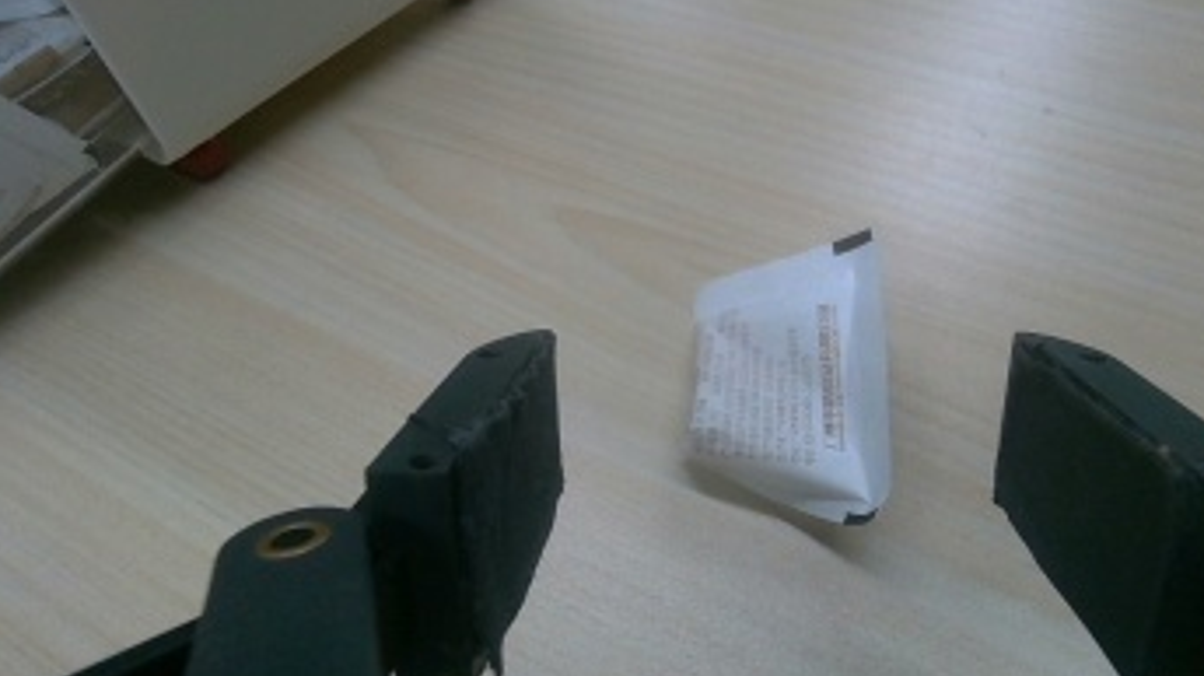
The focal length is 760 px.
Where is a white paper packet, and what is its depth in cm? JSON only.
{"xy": [789, 415], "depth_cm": 16.4}
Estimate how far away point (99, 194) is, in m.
0.23
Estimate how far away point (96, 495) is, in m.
0.17
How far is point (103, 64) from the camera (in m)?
0.19
